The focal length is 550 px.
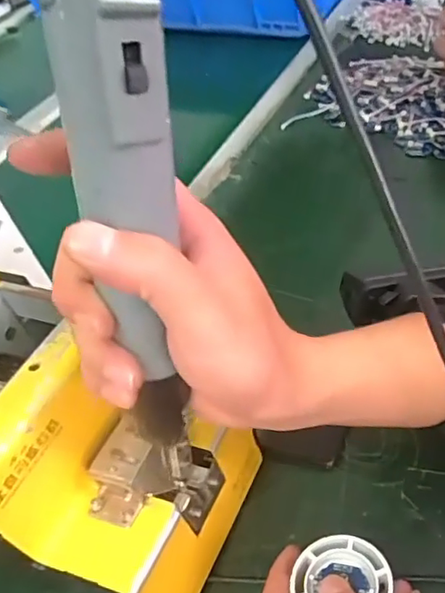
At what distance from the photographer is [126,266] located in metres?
0.191

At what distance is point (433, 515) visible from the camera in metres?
0.309

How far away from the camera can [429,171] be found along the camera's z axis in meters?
0.608

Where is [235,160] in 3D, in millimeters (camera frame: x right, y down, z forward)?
(26, -147, 655)

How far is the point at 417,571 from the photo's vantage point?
29.0 cm

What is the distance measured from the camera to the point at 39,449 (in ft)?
0.889

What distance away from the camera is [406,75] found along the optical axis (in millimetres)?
718

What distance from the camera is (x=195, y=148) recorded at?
4.077 feet

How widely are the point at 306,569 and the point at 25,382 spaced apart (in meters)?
0.171

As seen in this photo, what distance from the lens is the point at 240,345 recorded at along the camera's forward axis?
206 millimetres

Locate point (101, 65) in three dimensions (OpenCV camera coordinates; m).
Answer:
(-0.029, -0.061, 0.172)

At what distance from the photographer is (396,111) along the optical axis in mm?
675

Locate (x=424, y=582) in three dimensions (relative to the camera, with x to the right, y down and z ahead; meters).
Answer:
(0.115, 0.164, 0.275)
